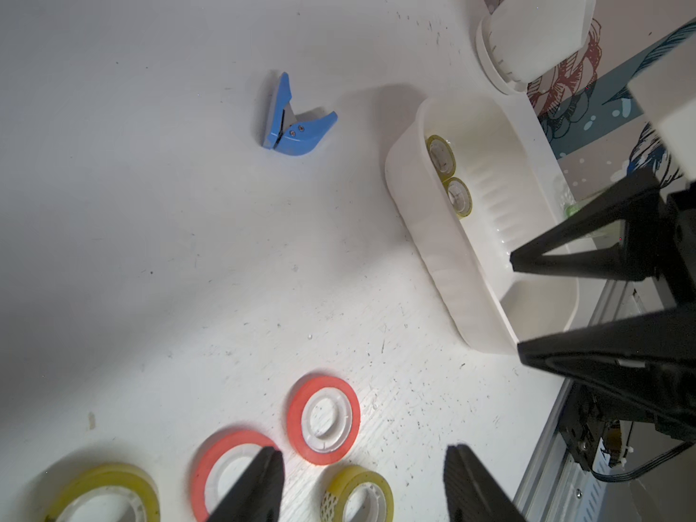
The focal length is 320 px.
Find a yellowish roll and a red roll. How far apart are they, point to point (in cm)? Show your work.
Yellowish roll: pixel (357, 500), depth: about 23.2 cm
Red roll: pixel (326, 447), depth: about 22.4 cm
Gap across the image: about 4.7 cm
Depth gap = 23.2 - 22.4 = 0.8 cm
Straight-line distance = sqrt(gap across the image^2 + depth gap^2) = sqrt(4.7^2 + 0.8^2) = 4.8 cm
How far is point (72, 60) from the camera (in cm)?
18.9
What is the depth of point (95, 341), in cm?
16.9
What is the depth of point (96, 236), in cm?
17.8
